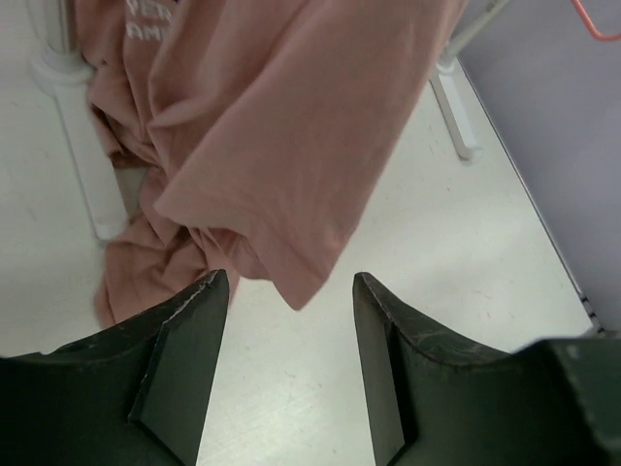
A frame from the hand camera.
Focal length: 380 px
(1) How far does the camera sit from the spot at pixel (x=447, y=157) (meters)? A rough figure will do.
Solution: 0.62m
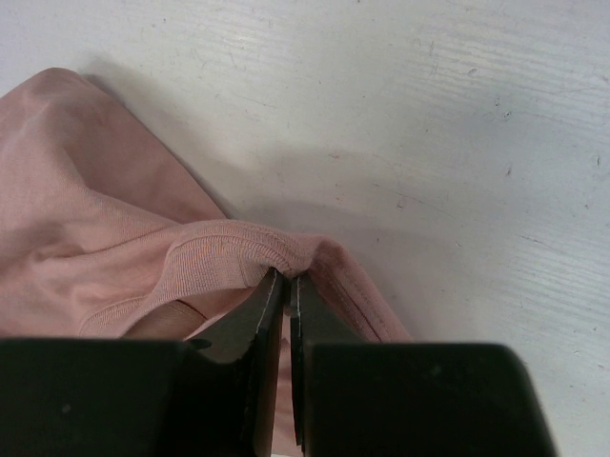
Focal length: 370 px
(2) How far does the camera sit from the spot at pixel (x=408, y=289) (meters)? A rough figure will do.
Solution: 0.19m
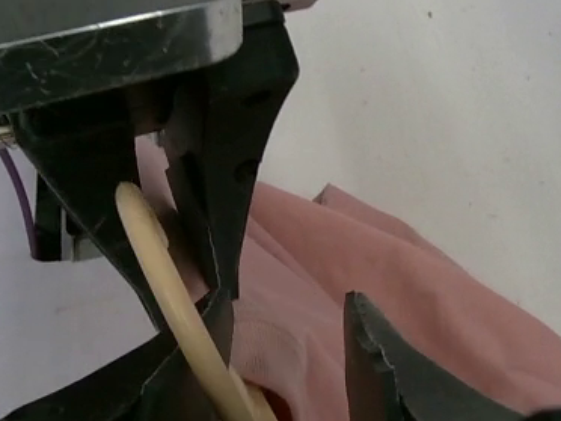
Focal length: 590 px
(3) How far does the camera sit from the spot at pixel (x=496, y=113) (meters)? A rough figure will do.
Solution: 0.46m
